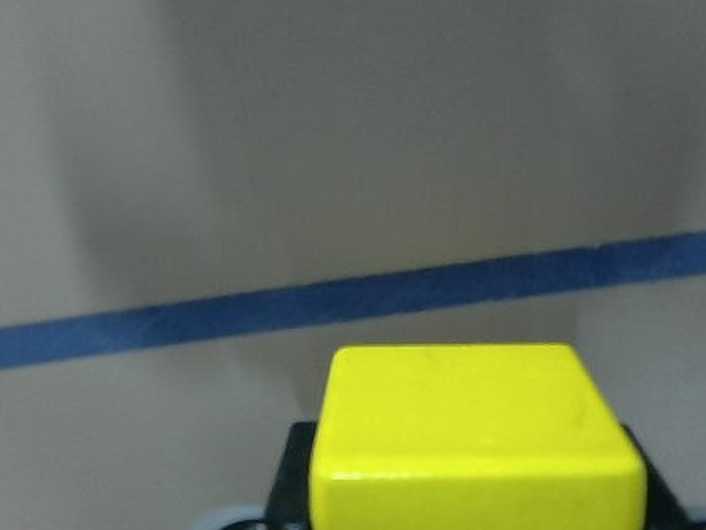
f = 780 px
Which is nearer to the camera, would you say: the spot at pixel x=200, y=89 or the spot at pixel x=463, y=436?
the spot at pixel x=463, y=436
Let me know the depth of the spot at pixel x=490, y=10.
158 millimetres
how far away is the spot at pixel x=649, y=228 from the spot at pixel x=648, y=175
12 millimetres
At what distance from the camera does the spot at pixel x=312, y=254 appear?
172 millimetres
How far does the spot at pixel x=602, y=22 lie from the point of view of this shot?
158 millimetres
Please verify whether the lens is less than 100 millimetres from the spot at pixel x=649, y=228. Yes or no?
no
